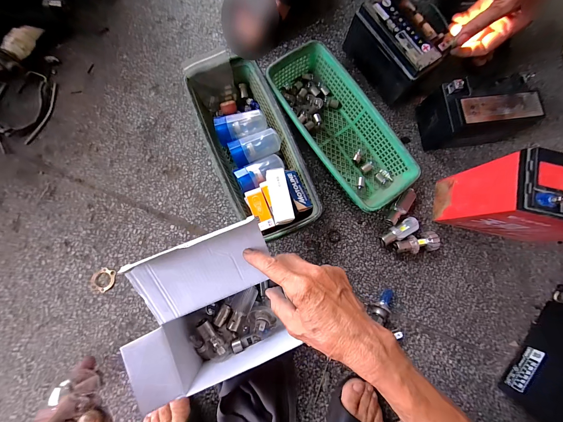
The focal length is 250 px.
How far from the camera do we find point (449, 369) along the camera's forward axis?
1.375 ft

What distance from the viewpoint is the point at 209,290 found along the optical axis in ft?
0.988

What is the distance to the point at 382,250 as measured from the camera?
437mm

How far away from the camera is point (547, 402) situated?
410 mm

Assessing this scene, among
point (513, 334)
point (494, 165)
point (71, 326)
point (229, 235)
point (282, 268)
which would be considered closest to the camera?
point (282, 268)

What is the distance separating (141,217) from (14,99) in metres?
0.297

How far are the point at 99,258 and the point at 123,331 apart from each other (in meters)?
0.123

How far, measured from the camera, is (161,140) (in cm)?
43.1

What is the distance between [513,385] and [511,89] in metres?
0.472

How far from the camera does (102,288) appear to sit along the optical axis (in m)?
0.392

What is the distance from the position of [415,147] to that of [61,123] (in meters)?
0.629

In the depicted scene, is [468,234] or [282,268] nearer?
[282,268]

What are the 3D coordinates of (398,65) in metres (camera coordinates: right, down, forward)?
(0.190, -0.237, 0.401)

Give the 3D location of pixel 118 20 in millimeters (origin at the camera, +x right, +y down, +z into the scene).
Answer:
(-298, -350, 452)

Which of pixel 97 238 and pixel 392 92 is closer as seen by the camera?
pixel 97 238

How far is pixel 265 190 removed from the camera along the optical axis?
14.60 inches

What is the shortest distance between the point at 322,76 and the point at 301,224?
284 millimetres

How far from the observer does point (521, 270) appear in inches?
17.77

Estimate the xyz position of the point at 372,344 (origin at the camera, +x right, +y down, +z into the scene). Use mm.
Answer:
(82, 121, 223)

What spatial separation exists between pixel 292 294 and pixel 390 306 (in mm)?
270

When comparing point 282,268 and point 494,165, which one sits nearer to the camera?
point 282,268

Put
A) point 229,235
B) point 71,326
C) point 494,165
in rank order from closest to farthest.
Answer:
point 229,235, point 494,165, point 71,326

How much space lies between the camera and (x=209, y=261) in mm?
290
